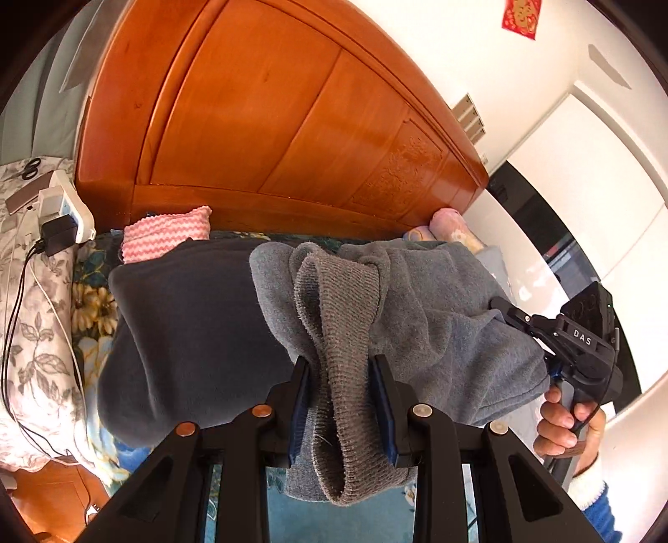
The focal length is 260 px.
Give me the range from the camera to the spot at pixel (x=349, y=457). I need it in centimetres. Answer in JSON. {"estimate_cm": 8.5}
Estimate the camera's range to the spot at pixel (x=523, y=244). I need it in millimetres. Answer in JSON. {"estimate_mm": 1403}
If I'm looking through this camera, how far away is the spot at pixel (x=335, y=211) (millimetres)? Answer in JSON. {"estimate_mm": 771}
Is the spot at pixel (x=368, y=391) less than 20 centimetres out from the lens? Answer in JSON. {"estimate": true}
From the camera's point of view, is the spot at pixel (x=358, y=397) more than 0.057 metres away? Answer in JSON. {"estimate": true}
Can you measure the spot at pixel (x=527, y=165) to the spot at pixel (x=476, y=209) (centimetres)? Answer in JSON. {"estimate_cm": 55.1}
